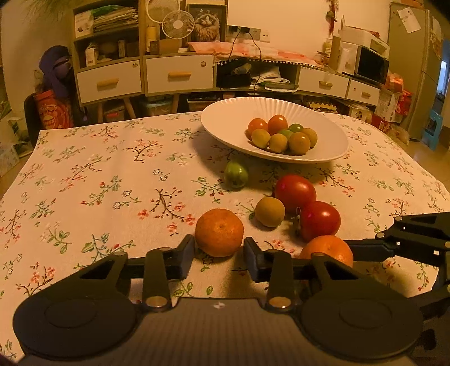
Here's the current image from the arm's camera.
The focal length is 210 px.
(1) Could you tell me whether the round fruit at (219, 230) would fit into a gap 1 cm wide? Write 1 for yes and 0 for no.
Solution: 0
(2) Does the width of the green fruit at (235, 174) exceed 1.2 cm? Write 1 for yes and 0 for no.
Solution: 1
(3) Estimate the distance from the camera to the white paper plate at (227, 118).
Solution: about 30.1 cm
(4) Tell me which of the green fruit at (235, 174) and the round fruit at (219, 230) is more distant from the lens.
Solution: the green fruit
